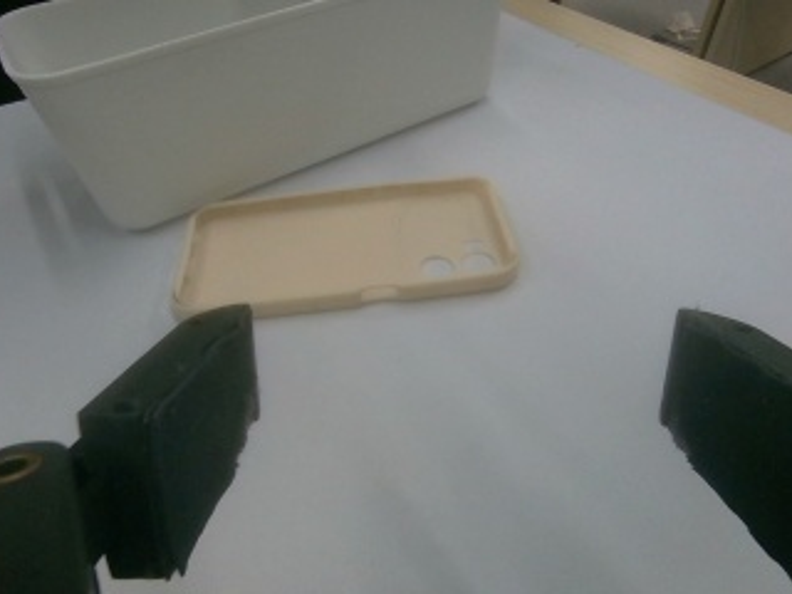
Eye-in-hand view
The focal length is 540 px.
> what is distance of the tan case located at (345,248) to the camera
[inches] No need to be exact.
Looking through the camera, the tan case located at (345,248) is about 11 inches away.
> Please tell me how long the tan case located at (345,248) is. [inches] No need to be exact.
Judging from the image, the tan case located at (345,248) is about 7 inches long.
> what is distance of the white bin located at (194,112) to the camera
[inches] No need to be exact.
The white bin located at (194,112) sits 11 inches from the camera.
